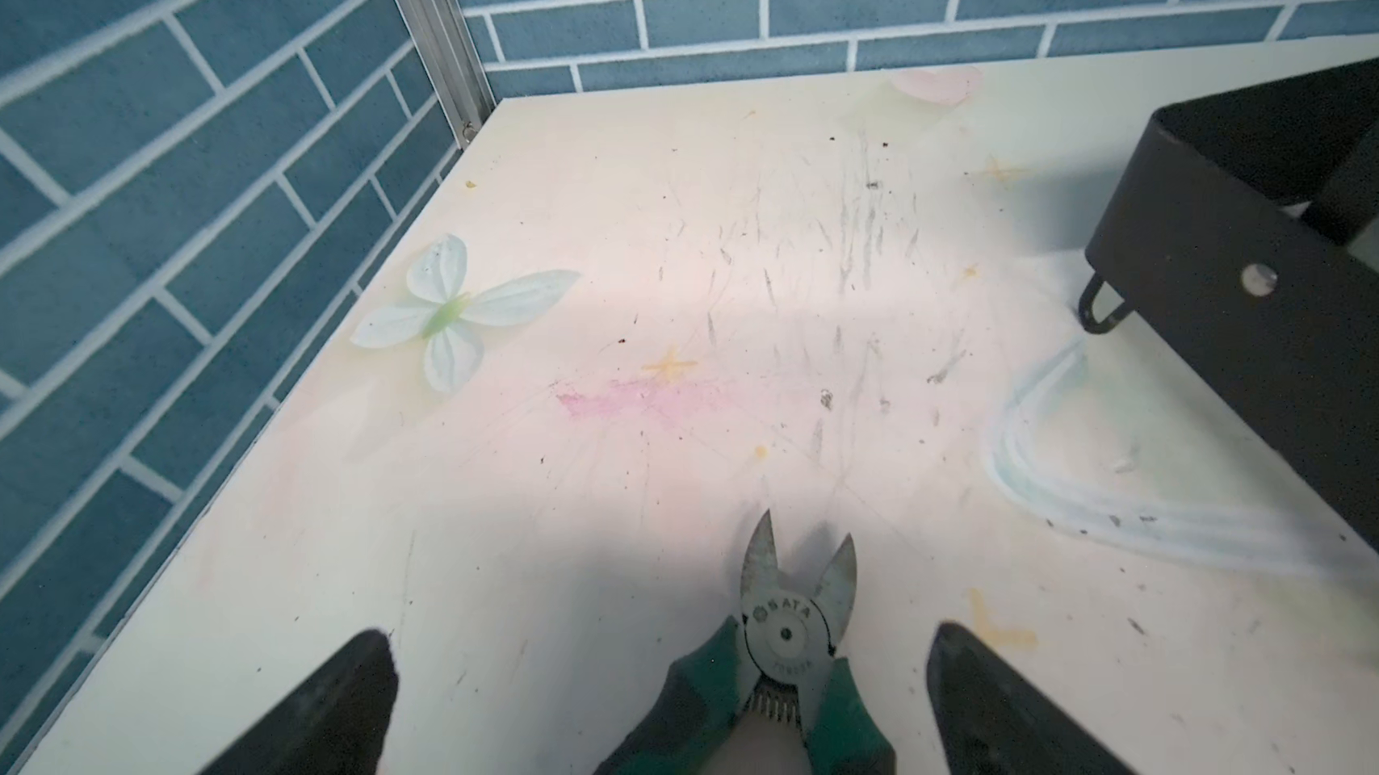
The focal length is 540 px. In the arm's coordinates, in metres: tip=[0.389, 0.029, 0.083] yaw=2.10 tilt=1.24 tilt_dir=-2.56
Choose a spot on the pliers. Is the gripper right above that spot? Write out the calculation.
Pliers: at (769, 665)
Where the gripper would land: (682, 726)
Gap right in the image ≈ 0.023 m
Gap up in the image ≈ 0.012 m
Image right, in the arm's axes = (cos(yaw), sin(yaw)) = (cos(2.10), sin(2.10)) = (-0.505, 0.863)
Image up, in the arm's axes = (-sin(yaw), cos(yaw)) = (-0.863, -0.505)
Move = gap right × image right + gap up × image up = 0.023 × (-0.505, 0.863) + 0.012 × (-0.863, -0.505) = (-0.022, 0.014) m
Goal = tip + move = (0.389, 0.029) + (-0.022, 0.014) = (0.367, 0.043) m
Distance to move = √((-0.022)² + 0.014²) = 0.026 m
Lined up (within 0.02 m)? 0.026 ≥ 0.02, so no
